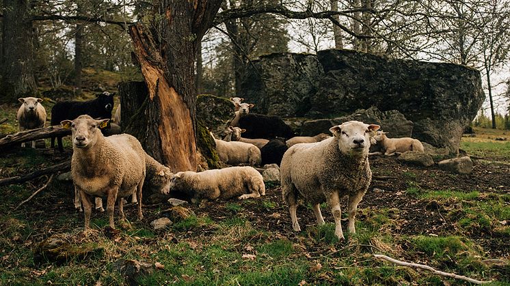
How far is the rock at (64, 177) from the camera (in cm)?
980.5
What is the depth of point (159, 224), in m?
7.459
